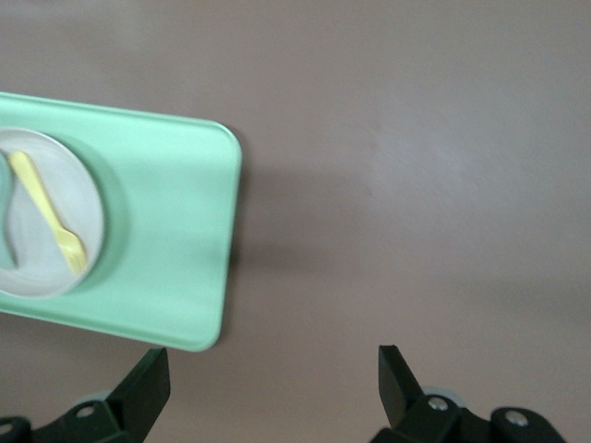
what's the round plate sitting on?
The round plate is sitting on the mint-green tray.

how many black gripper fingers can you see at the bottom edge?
Two fingers

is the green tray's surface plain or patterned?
The green tray's surface is plain, with no printed pattern.

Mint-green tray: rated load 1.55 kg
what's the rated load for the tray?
The tray's rated load is 1.55 kg.

Give the depth of the tray near (167, 250) relative to the camera.
about 41.7 centimeters

